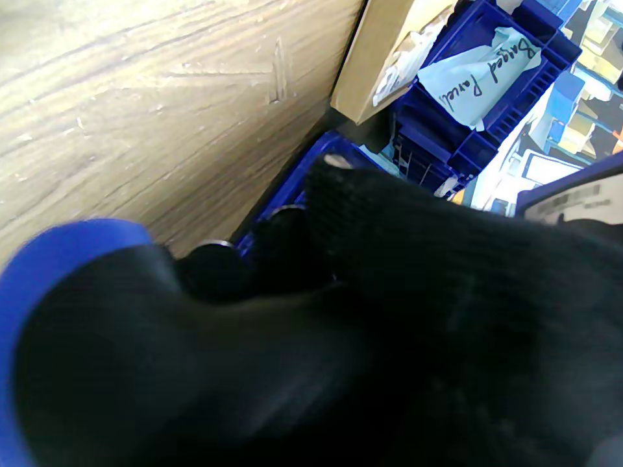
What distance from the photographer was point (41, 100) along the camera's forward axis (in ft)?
0.40

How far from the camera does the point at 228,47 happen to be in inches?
6.62

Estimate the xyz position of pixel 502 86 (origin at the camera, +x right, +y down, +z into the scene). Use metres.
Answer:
(0.222, -0.171, 0.388)

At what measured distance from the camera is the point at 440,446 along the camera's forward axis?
5.9 cm

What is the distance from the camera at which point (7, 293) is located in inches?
2.64

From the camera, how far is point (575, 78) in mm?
797

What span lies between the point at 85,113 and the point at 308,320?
12.3 cm

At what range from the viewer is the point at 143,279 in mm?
70

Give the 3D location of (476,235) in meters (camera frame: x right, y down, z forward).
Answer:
(0.032, 0.000, 0.065)

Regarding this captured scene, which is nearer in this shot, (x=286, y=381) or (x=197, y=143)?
(x=286, y=381)

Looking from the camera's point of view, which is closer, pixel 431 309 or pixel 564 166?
pixel 431 309

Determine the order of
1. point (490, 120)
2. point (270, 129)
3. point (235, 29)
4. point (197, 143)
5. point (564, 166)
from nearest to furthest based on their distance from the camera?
point (235, 29), point (197, 143), point (270, 129), point (490, 120), point (564, 166)

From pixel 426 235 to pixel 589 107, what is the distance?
3.220 ft

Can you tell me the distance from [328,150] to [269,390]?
264 millimetres

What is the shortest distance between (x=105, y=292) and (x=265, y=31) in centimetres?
16.0

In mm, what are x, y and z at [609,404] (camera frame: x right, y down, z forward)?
(51, 29, 55)

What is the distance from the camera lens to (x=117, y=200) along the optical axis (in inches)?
7.24

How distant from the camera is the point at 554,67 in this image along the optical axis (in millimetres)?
368

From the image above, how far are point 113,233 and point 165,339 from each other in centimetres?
2.6

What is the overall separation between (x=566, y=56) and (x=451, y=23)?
5.27 inches

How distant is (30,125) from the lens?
126 mm

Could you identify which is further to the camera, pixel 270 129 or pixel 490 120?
pixel 490 120

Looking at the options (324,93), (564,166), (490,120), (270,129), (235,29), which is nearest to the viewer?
(235,29)
